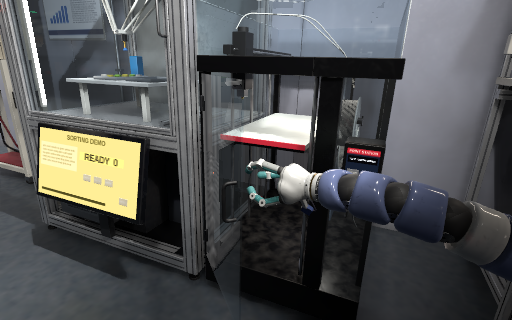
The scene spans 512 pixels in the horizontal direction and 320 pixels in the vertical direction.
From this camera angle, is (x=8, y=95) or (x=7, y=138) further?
(x=7, y=138)

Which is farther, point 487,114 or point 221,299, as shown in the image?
point 487,114

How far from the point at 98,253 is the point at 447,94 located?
5.956 feet

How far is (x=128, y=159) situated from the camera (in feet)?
3.58

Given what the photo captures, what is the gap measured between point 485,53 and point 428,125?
37.2 cm

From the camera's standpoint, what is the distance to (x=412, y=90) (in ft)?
4.68

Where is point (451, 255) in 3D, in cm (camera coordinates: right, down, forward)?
(96.8, 47.3, 144.0)

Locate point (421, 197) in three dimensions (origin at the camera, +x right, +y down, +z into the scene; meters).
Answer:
(0.273, 0.062, 0.480)

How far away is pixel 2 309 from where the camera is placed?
105.7 cm

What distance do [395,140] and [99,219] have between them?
1.50 meters

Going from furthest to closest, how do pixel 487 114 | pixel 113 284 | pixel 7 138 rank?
pixel 7 138, pixel 487 114, pixel 113 284

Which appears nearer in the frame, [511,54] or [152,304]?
[152,304]

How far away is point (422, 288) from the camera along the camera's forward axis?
121.7cm

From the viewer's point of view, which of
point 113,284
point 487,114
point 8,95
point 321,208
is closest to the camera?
point 321,208

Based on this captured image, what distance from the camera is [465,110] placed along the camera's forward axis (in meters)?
1.36

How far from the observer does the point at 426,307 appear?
112.0cm

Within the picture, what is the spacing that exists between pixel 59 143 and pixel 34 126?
258 millimetres

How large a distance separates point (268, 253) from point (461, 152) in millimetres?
1065

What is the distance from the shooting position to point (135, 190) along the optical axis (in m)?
1.09

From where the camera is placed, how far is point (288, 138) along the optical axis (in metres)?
1.01

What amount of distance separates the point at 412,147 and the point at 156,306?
1.39 m

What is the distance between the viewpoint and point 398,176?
5.122ft

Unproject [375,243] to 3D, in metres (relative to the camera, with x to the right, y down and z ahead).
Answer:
(0.625, 0.437, 1.521)
